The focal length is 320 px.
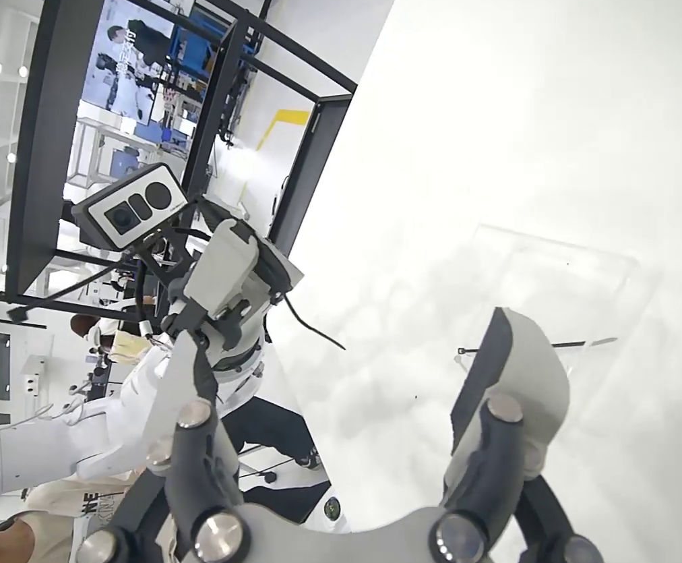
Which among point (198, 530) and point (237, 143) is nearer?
point (198, 530)

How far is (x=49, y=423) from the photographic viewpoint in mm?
404

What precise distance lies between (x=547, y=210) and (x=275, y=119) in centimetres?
337.1

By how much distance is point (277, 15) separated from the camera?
3.91 m

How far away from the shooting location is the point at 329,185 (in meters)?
0.50

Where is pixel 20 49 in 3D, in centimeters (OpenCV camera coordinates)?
(-345.4, -250.9, 329.4)

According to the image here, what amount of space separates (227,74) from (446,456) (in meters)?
0.94

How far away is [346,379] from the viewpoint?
1.184ft

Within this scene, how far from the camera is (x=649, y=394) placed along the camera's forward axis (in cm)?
14.8

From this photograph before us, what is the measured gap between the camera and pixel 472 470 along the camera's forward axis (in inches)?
2.58

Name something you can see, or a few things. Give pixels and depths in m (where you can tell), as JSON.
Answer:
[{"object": "zip tie", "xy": [313, 330]}, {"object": "table", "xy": [538, 116], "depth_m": 0.238}]

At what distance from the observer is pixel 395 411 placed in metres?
0.29

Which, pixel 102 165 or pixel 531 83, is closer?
pixel 531 83

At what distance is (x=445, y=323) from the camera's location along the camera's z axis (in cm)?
26.7

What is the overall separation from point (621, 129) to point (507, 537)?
0.27m

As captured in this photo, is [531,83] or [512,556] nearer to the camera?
[512,556]

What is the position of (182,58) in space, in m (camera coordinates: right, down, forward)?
(-1.751, -2.443, 3.566)

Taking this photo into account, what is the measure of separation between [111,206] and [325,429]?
303 millimetres
